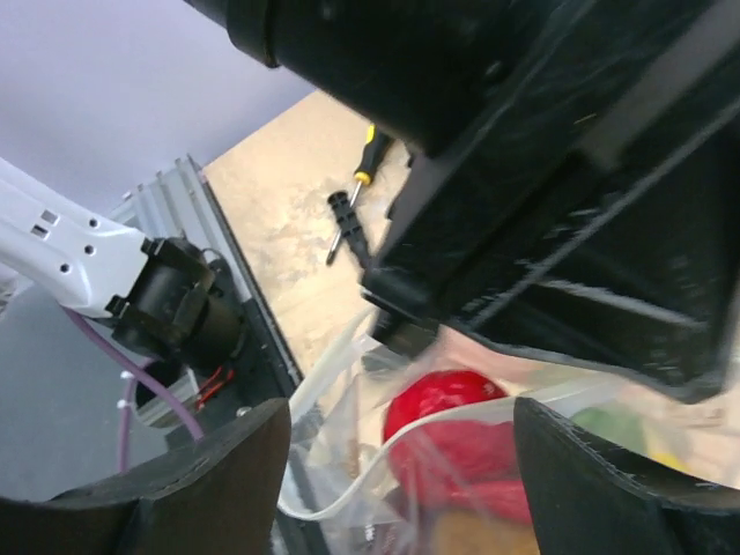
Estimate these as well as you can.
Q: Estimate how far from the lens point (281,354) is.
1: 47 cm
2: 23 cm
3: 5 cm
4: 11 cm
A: 1
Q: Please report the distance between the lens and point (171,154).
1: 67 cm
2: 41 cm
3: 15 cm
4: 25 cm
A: 1
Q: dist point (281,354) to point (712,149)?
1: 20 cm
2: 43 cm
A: 2
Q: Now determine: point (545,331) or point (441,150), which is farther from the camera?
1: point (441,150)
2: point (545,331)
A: 2
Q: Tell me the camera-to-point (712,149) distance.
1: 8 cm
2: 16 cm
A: 1
